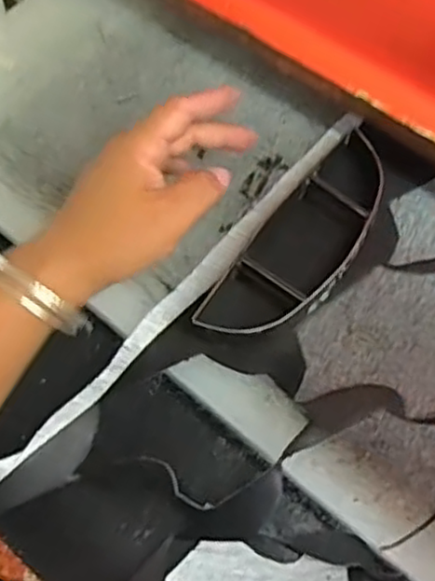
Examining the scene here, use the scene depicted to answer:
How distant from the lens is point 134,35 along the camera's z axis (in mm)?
580

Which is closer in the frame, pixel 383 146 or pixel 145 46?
pixel 383 146

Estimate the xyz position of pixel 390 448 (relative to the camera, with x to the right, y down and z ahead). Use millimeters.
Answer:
(108, 97, 433)

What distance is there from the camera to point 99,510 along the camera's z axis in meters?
0.464

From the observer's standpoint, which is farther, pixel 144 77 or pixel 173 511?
pixel 144 77

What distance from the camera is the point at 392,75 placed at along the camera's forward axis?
0.433 m

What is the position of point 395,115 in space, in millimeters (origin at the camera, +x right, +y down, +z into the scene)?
(120, -118, 447)

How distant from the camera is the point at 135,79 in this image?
0.558m

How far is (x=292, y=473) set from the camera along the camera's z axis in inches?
16.87

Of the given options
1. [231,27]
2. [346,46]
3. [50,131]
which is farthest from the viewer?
[50,131]

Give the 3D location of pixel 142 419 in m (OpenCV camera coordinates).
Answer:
(-0.049, 0.084, 0.479)

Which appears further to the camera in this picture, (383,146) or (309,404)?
(383,146)

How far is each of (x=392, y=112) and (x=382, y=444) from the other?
0.709ft

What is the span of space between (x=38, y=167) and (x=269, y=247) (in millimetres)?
203

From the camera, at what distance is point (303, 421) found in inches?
17.40

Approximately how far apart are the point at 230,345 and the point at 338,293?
3.24 inches

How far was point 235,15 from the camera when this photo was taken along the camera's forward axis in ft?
1.642

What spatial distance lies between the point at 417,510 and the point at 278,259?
0.602 ft

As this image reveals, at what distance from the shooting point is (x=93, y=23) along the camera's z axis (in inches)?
23.05

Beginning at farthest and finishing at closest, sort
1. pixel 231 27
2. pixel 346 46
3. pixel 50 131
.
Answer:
pixel 50 131
pixel 231 27
pixel 346 46

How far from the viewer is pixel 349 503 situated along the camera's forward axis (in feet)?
1.387

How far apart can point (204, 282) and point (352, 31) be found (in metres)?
0.198

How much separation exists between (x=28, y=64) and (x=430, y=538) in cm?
45.8
